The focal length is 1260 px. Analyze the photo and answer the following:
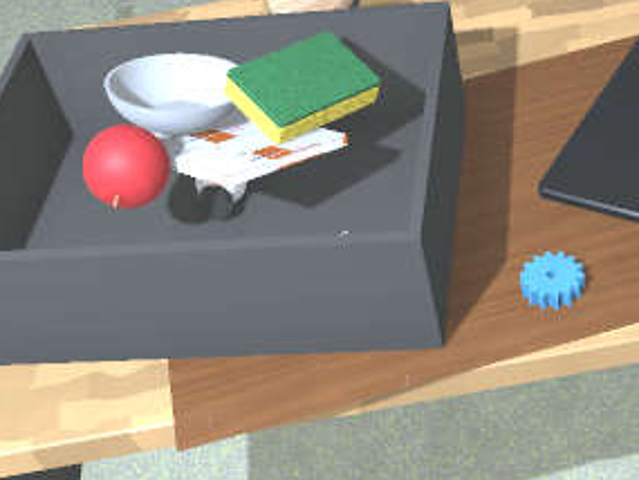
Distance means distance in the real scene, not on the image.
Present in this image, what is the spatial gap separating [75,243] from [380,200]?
0.276 metres

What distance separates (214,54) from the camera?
1178 millimetres

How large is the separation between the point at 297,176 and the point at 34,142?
0.245 meters

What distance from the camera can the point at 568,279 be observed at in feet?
3.225

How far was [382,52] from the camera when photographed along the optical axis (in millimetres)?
1147

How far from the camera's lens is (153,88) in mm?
1146

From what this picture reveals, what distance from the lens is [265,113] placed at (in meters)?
1.032

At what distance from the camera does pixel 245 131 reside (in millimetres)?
1091

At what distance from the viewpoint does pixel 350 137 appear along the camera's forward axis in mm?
1185

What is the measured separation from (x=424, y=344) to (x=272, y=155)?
194 mm

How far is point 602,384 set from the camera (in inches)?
68.68

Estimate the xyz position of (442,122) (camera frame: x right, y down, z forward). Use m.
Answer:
(0.101, -0.097, 1.034)

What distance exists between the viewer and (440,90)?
1.031 metres

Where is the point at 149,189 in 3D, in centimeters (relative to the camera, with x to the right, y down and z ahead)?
(-13.3, -4.0, 101.5)

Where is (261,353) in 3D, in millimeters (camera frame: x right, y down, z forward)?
(-46, 90, 1013)
